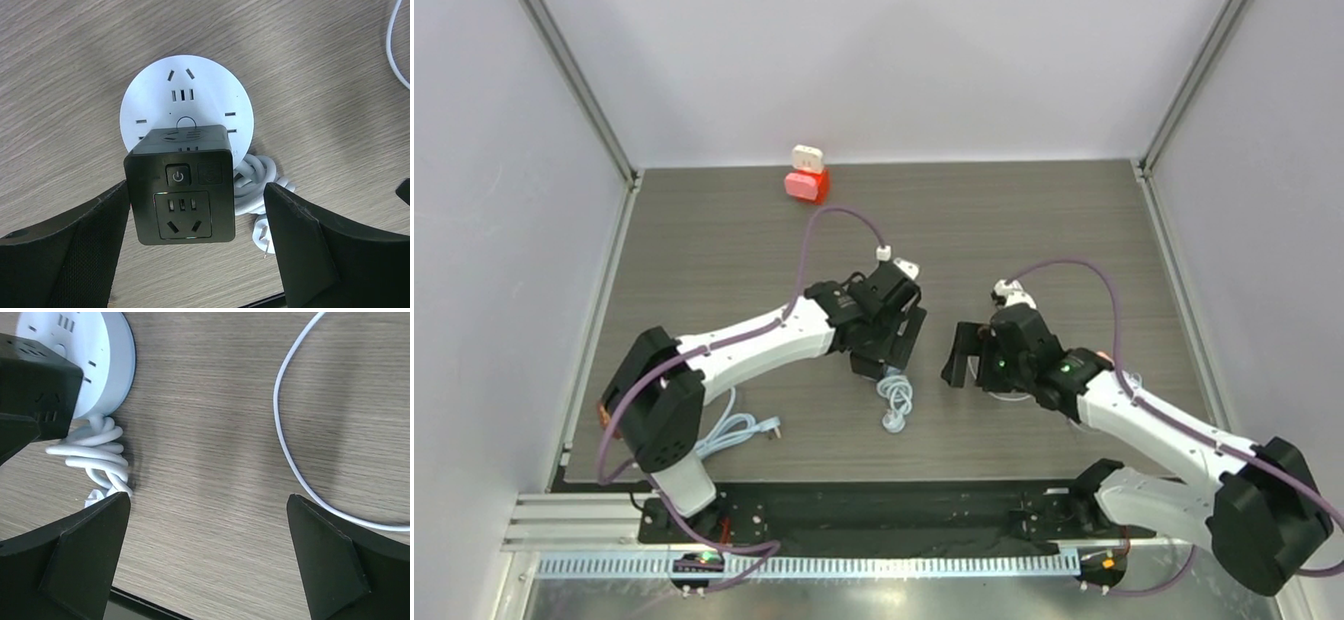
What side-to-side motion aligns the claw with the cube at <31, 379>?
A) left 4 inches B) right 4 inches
A
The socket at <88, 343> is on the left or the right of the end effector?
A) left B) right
A
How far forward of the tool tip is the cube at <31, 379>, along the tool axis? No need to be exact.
3 inches
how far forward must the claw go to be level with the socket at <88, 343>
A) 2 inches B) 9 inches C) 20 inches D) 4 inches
D
